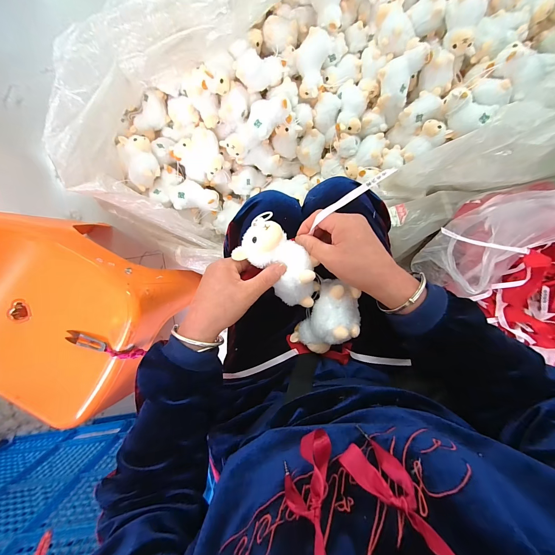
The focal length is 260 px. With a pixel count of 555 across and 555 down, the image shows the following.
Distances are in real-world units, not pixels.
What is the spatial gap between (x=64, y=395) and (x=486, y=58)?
1.154 m

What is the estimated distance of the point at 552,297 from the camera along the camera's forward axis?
49.2 centimetres

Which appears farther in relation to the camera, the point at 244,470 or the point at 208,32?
the point at 208,32

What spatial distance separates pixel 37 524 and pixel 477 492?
722 millimetres

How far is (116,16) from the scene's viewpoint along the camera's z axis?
1.577 ft

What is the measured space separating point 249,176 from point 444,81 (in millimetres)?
500

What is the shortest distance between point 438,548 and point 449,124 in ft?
2.371

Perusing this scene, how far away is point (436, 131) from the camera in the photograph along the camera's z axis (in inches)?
23.30

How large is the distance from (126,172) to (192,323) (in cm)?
56.6

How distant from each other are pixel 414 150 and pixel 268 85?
15.08 inches

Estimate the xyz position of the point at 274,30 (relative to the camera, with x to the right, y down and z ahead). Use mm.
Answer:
(-8, -583, 616)

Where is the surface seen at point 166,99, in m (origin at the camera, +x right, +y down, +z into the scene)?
(-0.291, -0.468, 0.687)

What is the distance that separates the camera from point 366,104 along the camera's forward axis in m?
0.650

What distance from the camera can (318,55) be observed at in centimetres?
60.2

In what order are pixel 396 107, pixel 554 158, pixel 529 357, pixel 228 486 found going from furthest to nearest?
pixel 396 107 > pixel 554 158 > pixel 529 357 > pixel 228 486

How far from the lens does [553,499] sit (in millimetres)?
197

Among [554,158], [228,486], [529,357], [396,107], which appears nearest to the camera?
[228,486]

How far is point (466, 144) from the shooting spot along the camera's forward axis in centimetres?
46.0

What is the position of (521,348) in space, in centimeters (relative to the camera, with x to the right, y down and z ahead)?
(28.2, 8.2, 30.3)

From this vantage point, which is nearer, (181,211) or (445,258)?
(445,258)

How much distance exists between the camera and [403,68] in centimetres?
57.4

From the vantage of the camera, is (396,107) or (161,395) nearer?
(161,395)

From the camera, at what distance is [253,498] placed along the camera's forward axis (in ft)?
0.785
